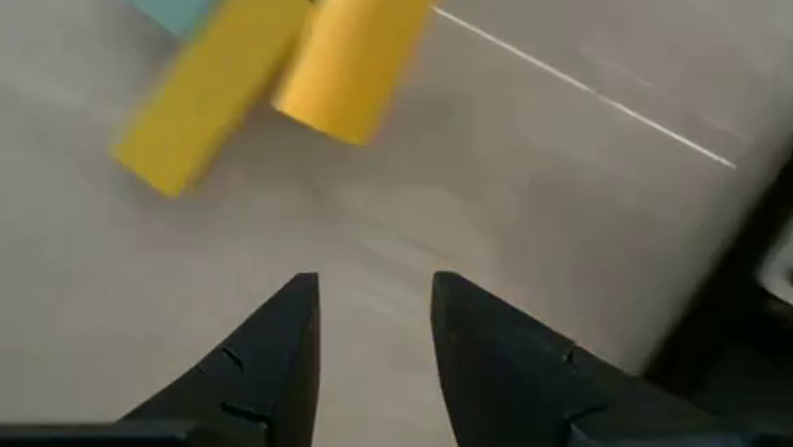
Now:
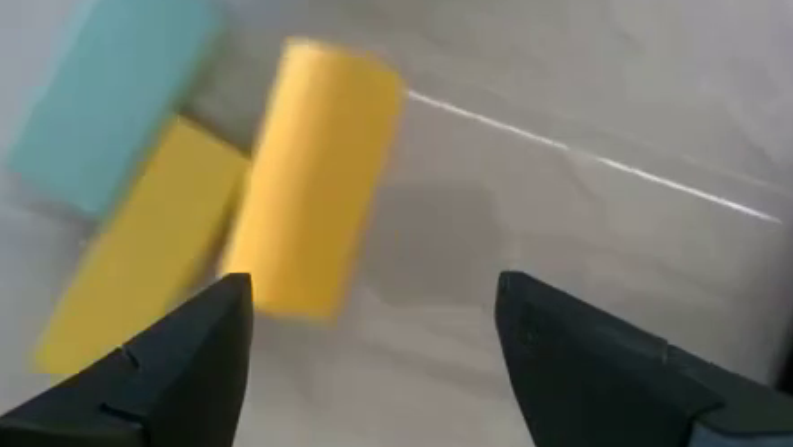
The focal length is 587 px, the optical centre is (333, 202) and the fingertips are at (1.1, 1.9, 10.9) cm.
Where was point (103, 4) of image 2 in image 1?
out of view
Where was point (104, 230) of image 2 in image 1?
[185, 51]
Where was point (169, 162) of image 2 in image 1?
out of view
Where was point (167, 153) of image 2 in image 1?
out of view
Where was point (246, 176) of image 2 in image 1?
[309, 17]
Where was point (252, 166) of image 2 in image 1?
[316, 7]
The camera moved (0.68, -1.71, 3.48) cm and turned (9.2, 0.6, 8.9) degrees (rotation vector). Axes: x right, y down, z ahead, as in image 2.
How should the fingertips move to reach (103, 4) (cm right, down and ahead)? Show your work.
Match in image 1: out of view, so can't triangulate
Estimated depth ~ 13.6 cm
Right of the camera = (x - centre x) * depth / focal length = (103 - 333) * 13.6 / 587 = -5.3 cm
Down from the camera = (y - centre y) * depth / focal length = (4 - 202) * 13.6 / 587 = -4.6 cm
Offset = (right, down, depth) - fingertips = (-5.3, -4.6, 13.6) - (1.1, 1.9, 10.9) = (-6.4, -6.5, 2.7) cm
Between the fingers? no
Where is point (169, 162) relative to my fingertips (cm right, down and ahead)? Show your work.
Match in image 1: out of view, so can't triangulate
Estimated depth ~ 13.8 cm
Right of the camera = (x - centre x) * depth / focal length = (169 - 333) * 13.8 / 587 = -3.9 cm
Down from the camera = (y - centre y) * depth / focal length = (162 - 202) * 13.8 / 587 = -0.9 cm
Offset = (right, down, depth) - fingertips = (-3.9, -0.9, 13.8) - (1.1, 1.9, 10.9) = (-5.0, -2.8, 2.9) cm
Between the fingers? no
